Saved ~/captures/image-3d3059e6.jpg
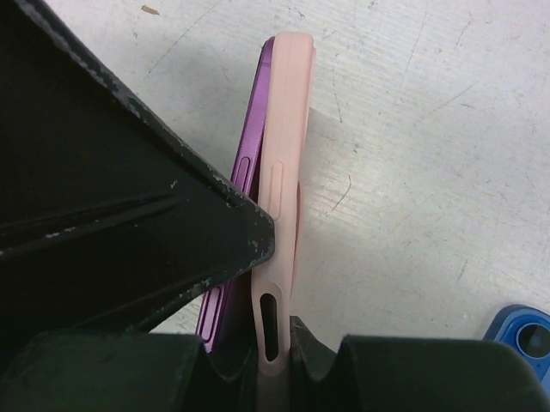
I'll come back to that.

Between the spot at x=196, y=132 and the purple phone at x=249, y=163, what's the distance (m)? 0.083
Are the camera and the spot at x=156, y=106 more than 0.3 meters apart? Nope
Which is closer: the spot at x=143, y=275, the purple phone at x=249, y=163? spot at x=143, y=275
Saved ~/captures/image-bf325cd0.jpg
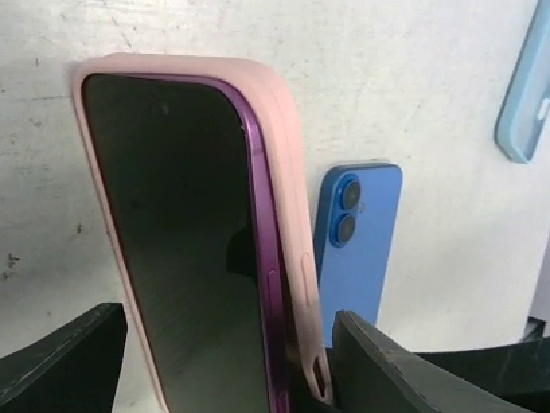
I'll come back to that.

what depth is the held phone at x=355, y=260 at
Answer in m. 0.295
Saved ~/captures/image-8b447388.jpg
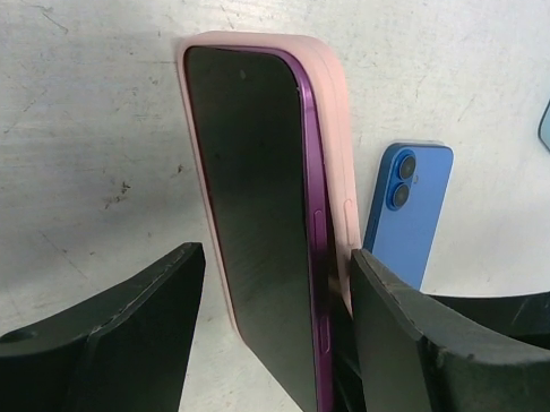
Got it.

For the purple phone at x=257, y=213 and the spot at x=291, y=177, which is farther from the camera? purple phone at x=257, y=213
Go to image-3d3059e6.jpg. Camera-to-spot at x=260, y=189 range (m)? 0.099
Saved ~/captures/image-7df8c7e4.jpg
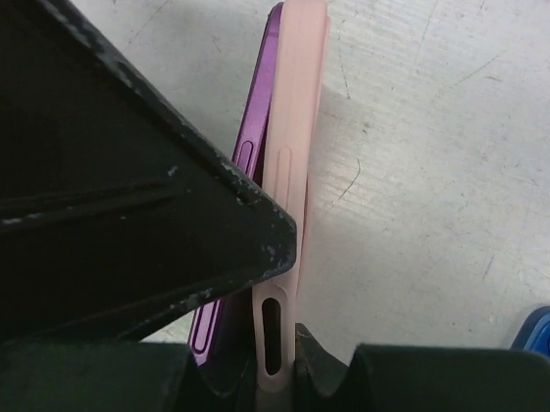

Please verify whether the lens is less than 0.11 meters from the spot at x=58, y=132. Yep
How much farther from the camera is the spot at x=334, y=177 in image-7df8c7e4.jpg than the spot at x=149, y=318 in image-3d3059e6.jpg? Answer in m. 0.096
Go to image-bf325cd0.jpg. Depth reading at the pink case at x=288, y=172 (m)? 0.122
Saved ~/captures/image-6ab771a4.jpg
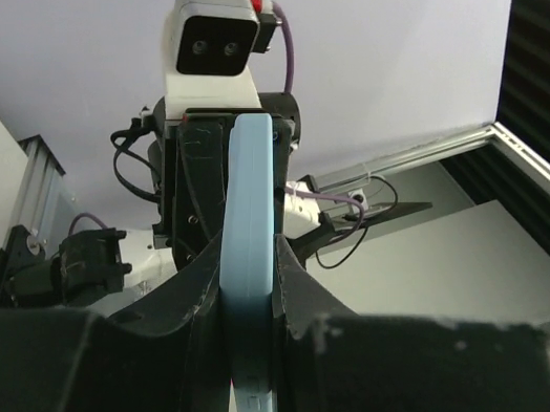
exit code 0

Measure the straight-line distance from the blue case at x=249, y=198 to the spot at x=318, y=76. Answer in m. 0.728
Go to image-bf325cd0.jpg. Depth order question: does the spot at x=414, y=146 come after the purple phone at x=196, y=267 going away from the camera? Yep
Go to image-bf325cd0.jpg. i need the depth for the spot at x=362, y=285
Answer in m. 0.310
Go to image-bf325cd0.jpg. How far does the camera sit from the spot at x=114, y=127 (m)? 0.150
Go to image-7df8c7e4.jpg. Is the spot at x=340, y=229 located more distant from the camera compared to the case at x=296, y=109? Yep
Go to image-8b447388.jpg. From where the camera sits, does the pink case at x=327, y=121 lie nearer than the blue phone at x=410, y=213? Yep
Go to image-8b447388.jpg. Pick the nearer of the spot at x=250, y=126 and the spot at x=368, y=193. spot at x=250, y=126
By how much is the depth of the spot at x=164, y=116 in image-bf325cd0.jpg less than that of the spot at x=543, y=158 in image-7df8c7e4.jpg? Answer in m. 0.022
